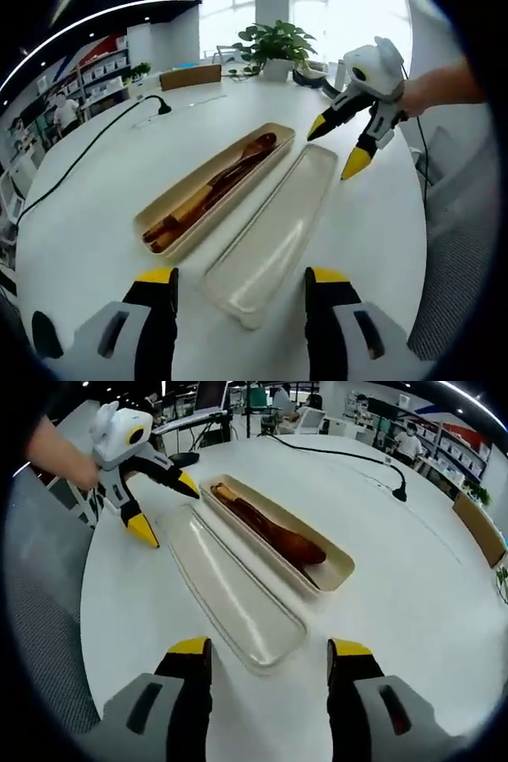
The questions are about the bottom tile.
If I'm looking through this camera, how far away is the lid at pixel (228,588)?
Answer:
~0.153 m
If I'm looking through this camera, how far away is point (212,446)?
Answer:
~0.465 m
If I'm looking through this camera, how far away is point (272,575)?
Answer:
~0.160 m
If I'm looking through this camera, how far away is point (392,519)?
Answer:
~0.207 m
